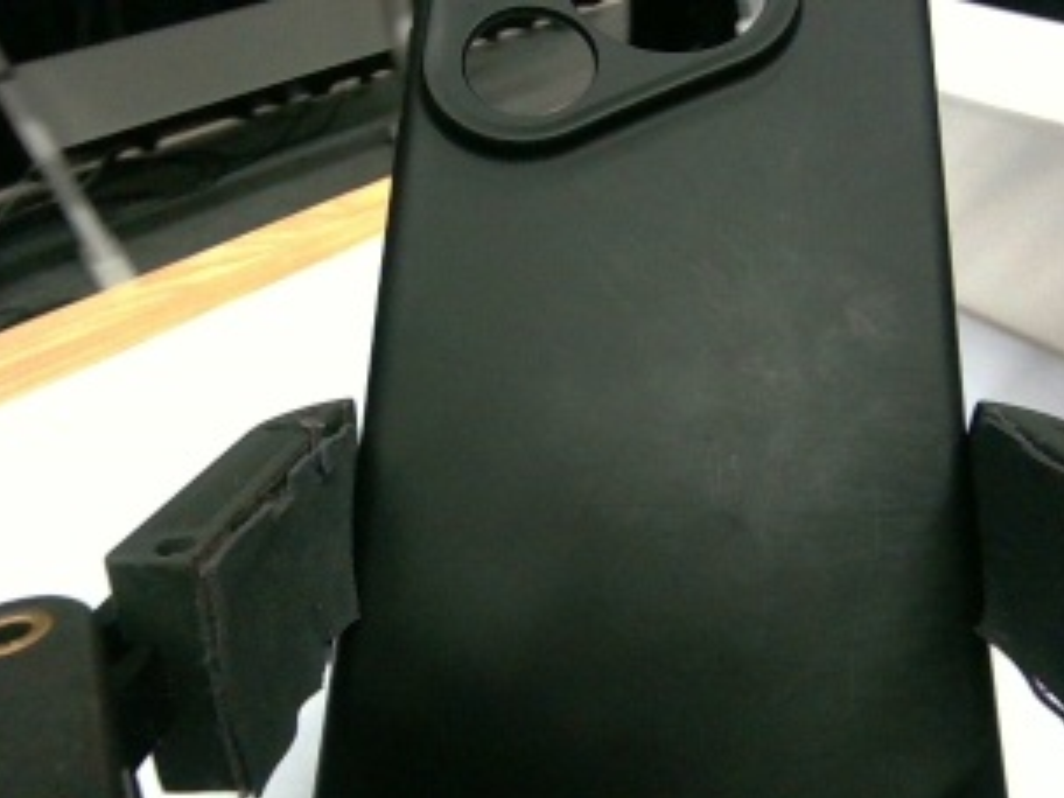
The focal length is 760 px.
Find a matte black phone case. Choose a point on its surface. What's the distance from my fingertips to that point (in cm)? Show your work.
Where the fingertips would meet: pixel (652, 471), depth ≈ 11.4 cm
Matte black phone case: pixel (663, 652), depth ≈ 8.3 cm
Forward = object depth − fingertip depth = 8.3 − 11.4 = -3.1 cm
Right of the fingertips ≈ -0.1 cm
Down from the fingertips ≈ 1.8 cm
Straight-line distance = √(forward² + right² + down²) = √((-3.1)² + (-0.1)² + 1.8²) = 3.6 cm
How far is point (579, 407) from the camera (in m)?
0.089
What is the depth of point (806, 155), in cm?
9.7
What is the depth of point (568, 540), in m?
0.087
